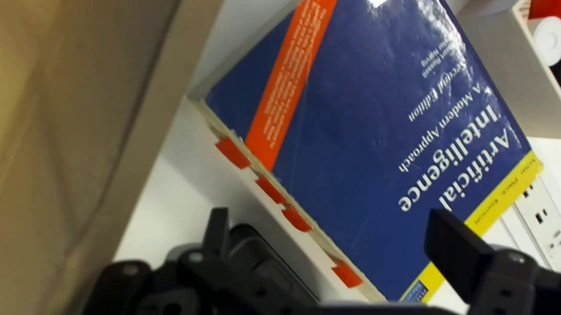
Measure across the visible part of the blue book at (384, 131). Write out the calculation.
Actual size ~ 18.6 cm
Endpoints: (298, 213), (472, 49)
Apparent size = sqrt((472 - 298)**2 + (213 - 49)**2) = 239 px
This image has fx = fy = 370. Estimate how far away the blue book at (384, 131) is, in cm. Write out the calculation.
Distance from the camera = focal length * actual size / apparent size = 370 * 18.6 / 239 = 28.8 cm
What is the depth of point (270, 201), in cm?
29.8
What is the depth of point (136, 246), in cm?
27.5
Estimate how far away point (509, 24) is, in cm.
27.3
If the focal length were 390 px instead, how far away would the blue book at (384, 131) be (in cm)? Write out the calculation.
Distance from the camera = focal length * actual size / apparent size = 390 * 18.6 / 239 = 30.4 cm
